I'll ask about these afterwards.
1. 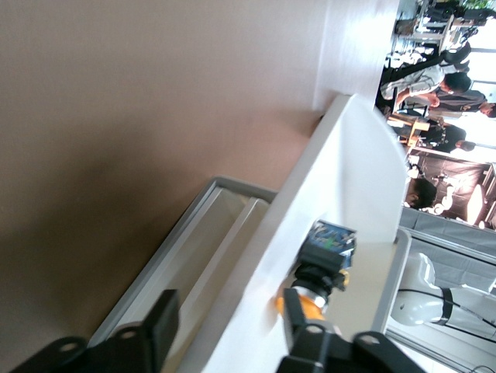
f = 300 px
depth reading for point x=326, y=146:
20.1 cm
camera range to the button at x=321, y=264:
22.6 cm
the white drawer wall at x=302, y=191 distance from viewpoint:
18.6 cm
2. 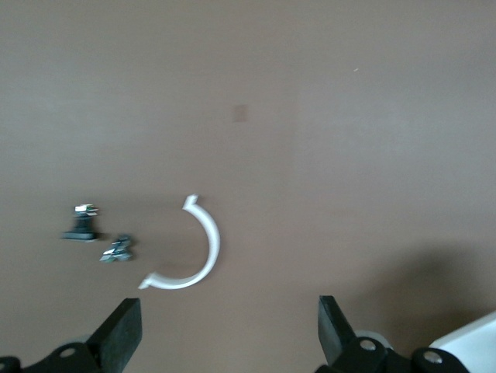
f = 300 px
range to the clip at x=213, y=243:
54.3 cm
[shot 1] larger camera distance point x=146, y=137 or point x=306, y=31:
Point x=306, y=31
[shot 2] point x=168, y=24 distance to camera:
51.3 cm
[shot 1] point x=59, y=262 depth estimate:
29.9 cm
